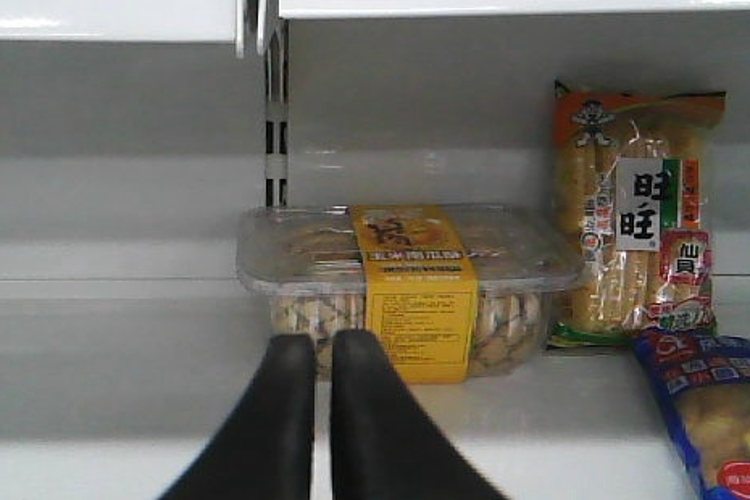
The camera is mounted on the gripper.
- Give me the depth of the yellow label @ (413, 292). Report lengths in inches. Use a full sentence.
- The yellow label @ (413, 292) has a depth from the camera of 20.4 in.
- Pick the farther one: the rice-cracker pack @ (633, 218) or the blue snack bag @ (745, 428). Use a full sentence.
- Of the rice-cracker pack @ (633, 218) and the blue snack bag @ (745, 428), the more distant from the viewpoint is the rice-cracker pack.
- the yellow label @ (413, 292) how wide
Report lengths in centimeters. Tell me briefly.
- Width-wise, the yellow label @ (413, 292) comes in at 7.2 cm.
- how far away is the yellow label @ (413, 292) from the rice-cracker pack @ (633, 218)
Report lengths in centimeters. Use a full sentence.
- The rice-cracker pack @ (633, 218) and the yellow label @ (413, 292) sit about 19.8 cm from each other.
